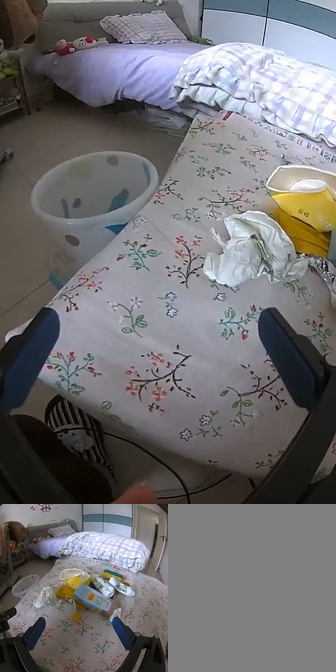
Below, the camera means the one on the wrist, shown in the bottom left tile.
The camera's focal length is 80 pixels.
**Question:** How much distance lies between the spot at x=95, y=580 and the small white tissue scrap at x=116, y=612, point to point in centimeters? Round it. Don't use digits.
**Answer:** Twelve centimetres

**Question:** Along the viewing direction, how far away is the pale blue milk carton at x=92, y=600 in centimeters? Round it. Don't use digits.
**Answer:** Twenty-one centimetres

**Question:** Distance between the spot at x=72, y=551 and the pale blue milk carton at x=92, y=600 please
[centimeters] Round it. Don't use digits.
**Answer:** Fifty centimetres

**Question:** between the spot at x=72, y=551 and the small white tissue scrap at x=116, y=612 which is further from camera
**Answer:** The spot at x=72, y=551

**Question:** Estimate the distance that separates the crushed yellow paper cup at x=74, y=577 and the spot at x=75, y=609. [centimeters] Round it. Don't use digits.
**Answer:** Twelve centimetres

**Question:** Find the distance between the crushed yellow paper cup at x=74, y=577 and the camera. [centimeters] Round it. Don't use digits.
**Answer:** Twenty-nine centimetres

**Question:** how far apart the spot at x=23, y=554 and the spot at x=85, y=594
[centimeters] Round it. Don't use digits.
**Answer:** One hundred ninety-two centimetres

